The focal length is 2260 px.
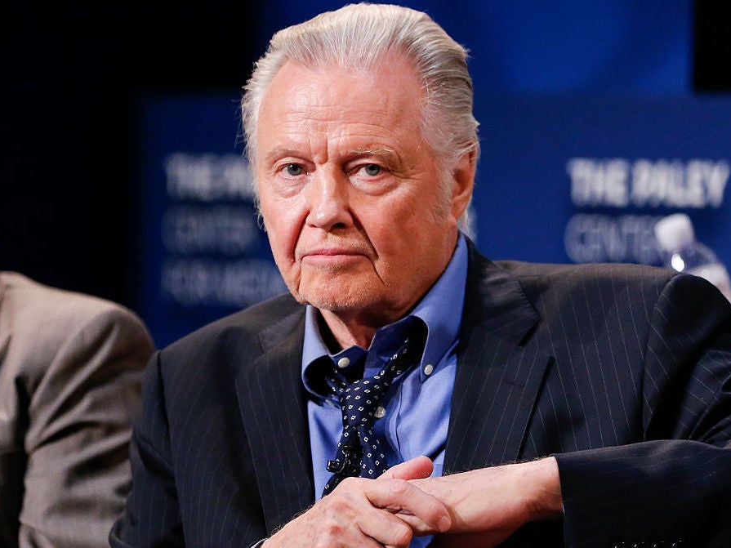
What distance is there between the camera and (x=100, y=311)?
4.21 m

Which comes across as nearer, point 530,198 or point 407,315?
point 407,315

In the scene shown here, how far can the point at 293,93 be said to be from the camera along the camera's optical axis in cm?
350

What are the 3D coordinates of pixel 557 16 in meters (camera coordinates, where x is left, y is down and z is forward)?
(-0.73, -0.98, 8.66)

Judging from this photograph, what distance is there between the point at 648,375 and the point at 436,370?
16.4 inches

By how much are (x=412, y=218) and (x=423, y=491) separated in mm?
650

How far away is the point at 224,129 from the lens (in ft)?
29.4

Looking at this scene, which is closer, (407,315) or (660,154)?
(407,315)

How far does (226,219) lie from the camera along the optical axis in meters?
8.99

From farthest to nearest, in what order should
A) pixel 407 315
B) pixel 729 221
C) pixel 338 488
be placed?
pixel 729 221 → pixel 407 315 → pixel 338 488

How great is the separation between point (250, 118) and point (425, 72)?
17.5 inches

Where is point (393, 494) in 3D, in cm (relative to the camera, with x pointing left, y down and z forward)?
(-4, 28, 290)

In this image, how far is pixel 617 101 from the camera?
7317 millimetres

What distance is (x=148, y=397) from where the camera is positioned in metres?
3.83

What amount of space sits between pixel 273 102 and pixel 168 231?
18.9 feet

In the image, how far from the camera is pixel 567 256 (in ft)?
24.5

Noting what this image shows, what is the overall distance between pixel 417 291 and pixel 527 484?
29.3 inches

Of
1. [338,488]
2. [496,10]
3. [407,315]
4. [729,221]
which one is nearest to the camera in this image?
[338,488]

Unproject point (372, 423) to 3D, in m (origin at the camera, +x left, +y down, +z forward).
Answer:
(-0.01, 0.23, 3.46)

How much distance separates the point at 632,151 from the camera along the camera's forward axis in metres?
7.31

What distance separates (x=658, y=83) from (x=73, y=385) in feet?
15.4

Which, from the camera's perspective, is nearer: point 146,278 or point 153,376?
point 153,376

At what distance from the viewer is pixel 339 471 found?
11.2 ft
